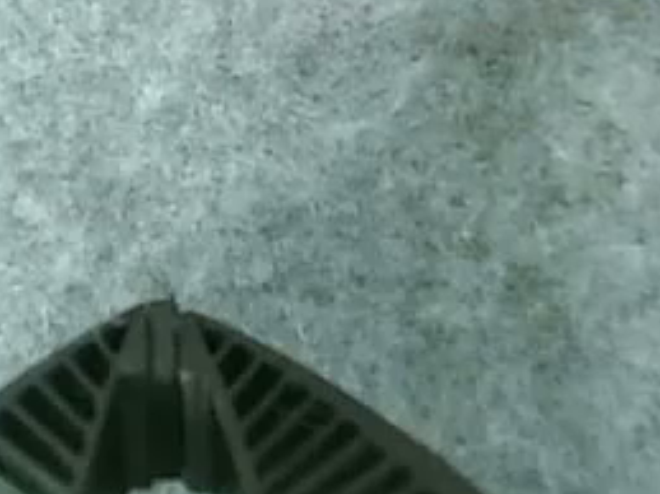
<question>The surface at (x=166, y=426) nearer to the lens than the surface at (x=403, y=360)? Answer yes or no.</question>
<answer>yes</answer>
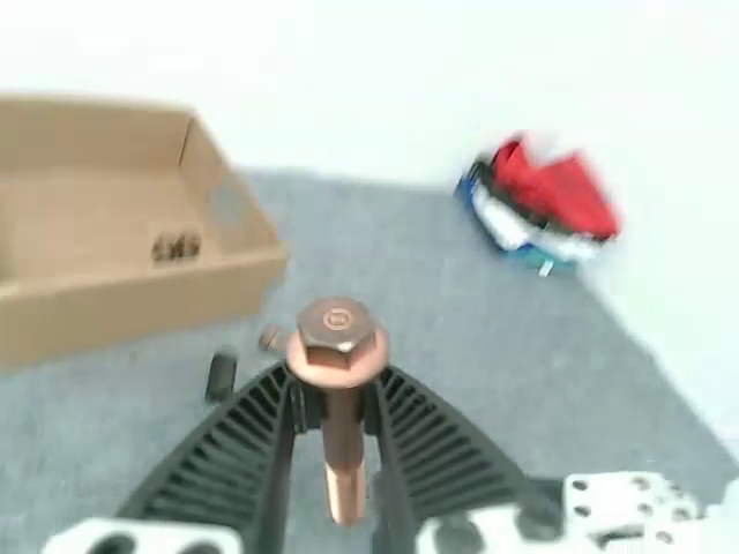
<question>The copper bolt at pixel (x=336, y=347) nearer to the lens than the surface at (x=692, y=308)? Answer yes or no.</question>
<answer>yes</answer>
